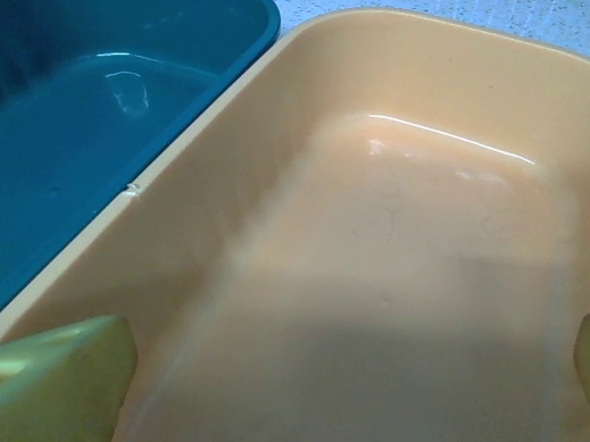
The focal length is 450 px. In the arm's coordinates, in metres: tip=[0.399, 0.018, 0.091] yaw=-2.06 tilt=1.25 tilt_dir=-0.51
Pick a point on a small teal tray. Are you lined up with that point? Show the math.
Small teal tray: pixel (109, 49)
Spot straight below the gripper: (338, 440)
Error right in the image ≈ -0.151 m
Error up in the image ≈ 0.214 m
Image right, in the arm's axes = (cos(yaw), sin(yaw)) = (cos(-2.06), sin(-2.06)) = (-0.470, -0.883)
Image up, in the arm's axes = (-sin(yaw), cos(yaw)) = (0.883, -0.470)
Move = error right * image right + error up * image up = -0.151 * (-0.470, -0.883) + 0.214 * (0.883, -0.470) = (0.260, 0.033) m
Goal = tip + move = (0.399, 0.018) + (0.260, 0.033) = (0.659, 0.051) m
Distance to move = sqrt(0.260^2 + 0.033^2) = 0.262 m
Lined up (within 0.02 m)? 0.262 >= 0.02, so no
